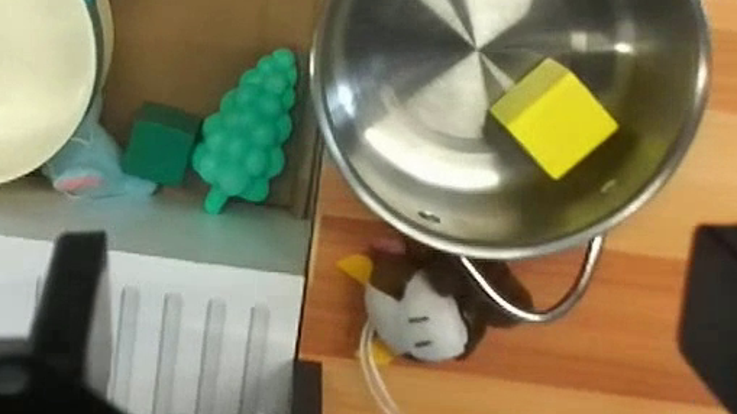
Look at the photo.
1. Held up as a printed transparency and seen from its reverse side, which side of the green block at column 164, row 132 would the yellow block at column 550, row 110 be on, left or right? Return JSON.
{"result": "left"}
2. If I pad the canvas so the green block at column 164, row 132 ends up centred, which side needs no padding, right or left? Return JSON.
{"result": "right"}
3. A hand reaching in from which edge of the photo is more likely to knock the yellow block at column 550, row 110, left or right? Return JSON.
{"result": "right"}
